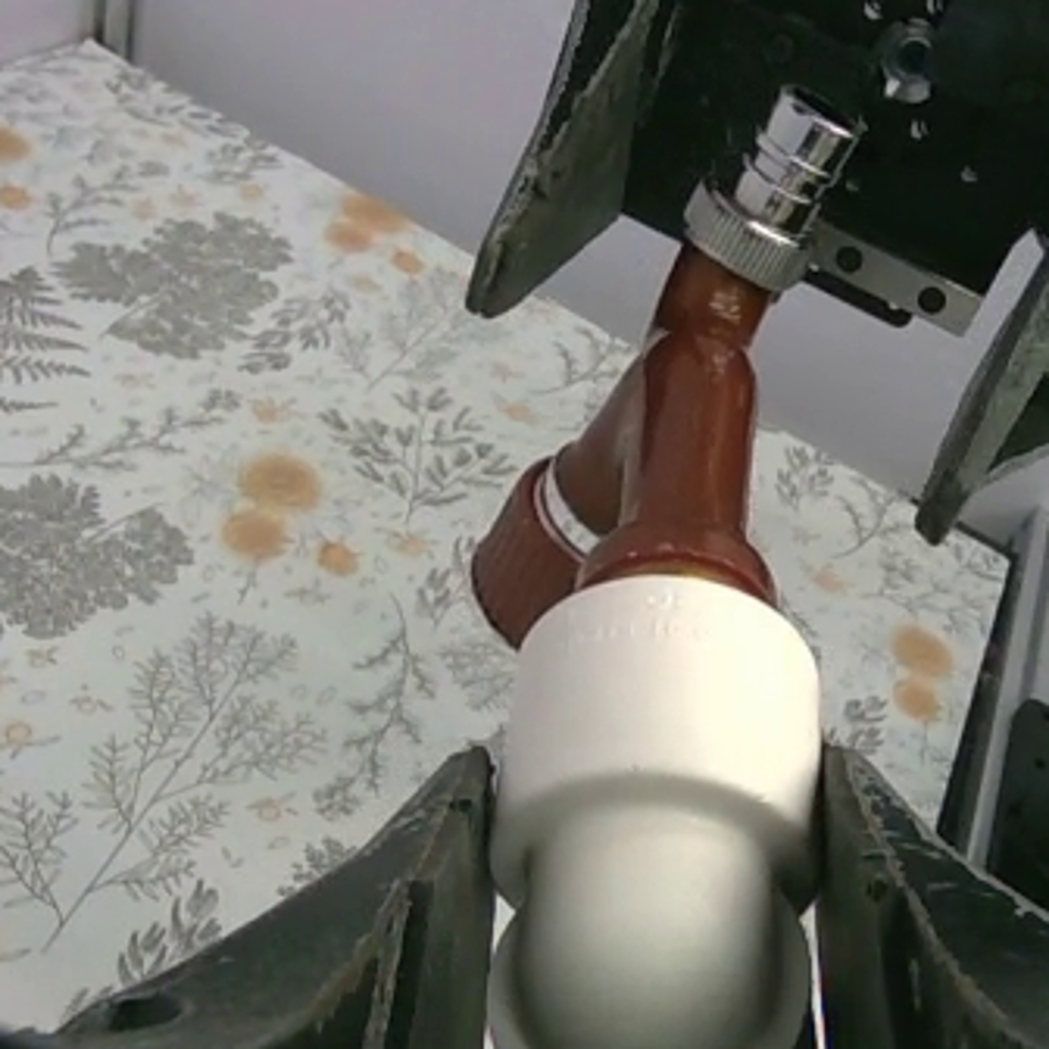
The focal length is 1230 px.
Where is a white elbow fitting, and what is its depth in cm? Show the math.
Location: (654, 869)
Edges: (516, 907), (800, 909)
Apparent size = √((800 - 516)² + (909 - 907)²) = 284 px
True size ≈ 2.9 cm
Distance from the camera = focal length × true size / apparent size = 1230 × 2.9 / 284 = 12.6 cm
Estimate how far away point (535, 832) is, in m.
0.127
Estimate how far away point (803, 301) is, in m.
0.803
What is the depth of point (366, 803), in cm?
49.5
